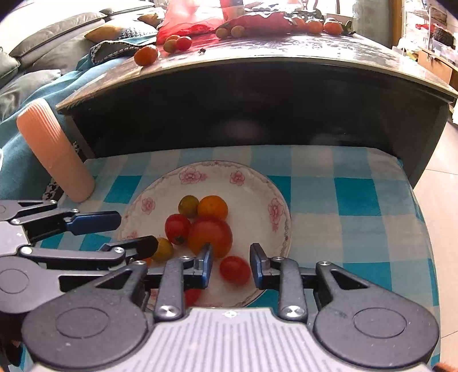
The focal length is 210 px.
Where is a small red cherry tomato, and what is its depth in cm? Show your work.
Location: (235, 269)
Edges: (235, 255), (235, 286)
Size in pixels = 286 − 255 = 31 px
Actual size ≈ 2.7 cm
Depth = focal length × actual size ÷ size in pixels = 210 × 2.7 ÷ 31 = 18.3 cm
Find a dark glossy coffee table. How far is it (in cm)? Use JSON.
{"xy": [315, 54], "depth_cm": 17.8}
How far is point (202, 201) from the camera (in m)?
0.22
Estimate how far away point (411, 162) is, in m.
0.25
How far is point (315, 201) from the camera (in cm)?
23.3
